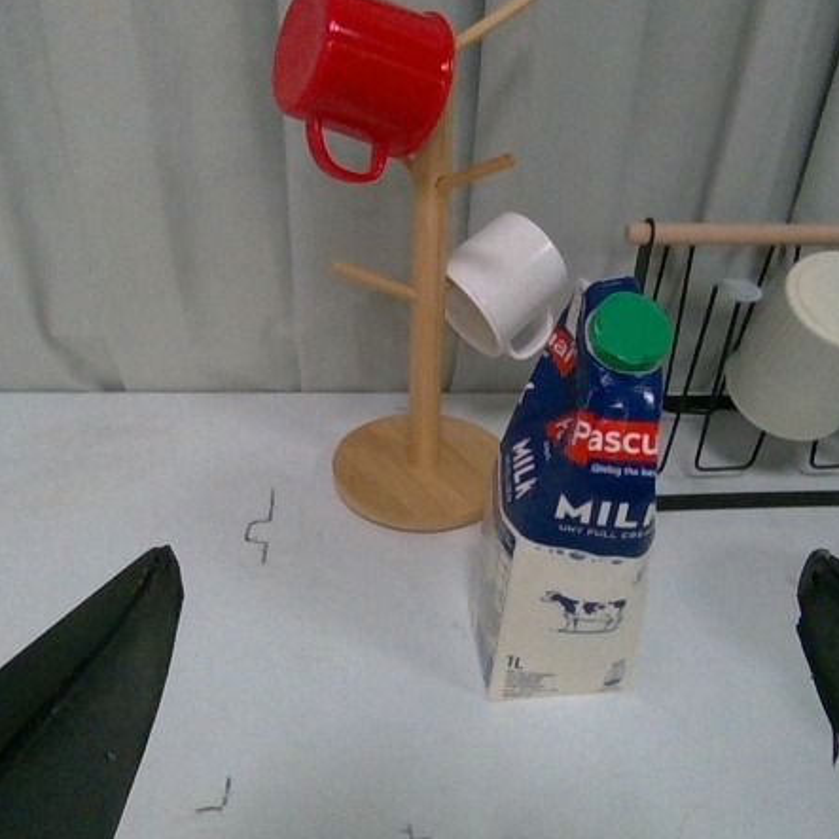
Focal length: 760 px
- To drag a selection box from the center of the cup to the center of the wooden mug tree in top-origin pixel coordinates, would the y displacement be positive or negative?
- positive
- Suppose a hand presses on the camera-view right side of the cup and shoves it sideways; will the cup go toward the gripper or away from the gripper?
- toward the gripper
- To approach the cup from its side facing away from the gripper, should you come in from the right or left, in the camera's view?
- right
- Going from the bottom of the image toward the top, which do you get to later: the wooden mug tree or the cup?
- the cup
